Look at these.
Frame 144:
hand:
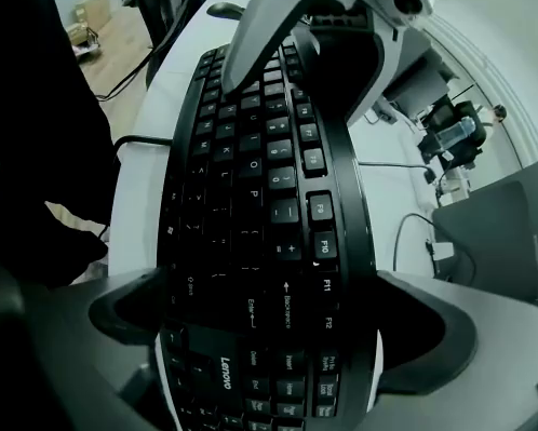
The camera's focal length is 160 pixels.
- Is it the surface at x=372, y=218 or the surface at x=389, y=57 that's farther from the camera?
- the surface at x=372, y=218
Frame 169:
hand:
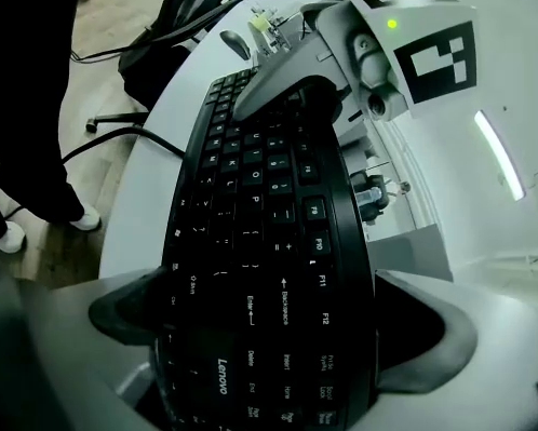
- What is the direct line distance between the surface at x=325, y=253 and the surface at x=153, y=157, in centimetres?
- 16.3cm
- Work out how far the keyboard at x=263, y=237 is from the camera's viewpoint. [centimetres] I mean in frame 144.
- 10.4cm
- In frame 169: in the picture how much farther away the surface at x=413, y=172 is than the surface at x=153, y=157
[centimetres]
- 231.1cm
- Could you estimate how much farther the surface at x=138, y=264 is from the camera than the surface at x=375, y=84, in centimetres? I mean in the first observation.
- 2.2cm
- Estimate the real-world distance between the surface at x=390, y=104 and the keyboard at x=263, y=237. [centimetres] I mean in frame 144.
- 68.3cm
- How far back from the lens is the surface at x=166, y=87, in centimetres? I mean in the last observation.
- 13.6cm
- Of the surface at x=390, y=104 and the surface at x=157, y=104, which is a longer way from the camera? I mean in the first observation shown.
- the surface at x=390, y=104
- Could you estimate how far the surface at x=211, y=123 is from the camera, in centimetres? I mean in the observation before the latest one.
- 11.5cm
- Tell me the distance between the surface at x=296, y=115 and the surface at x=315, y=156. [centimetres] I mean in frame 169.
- 4.5cm
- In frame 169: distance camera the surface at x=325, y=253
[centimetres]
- 10.2cm
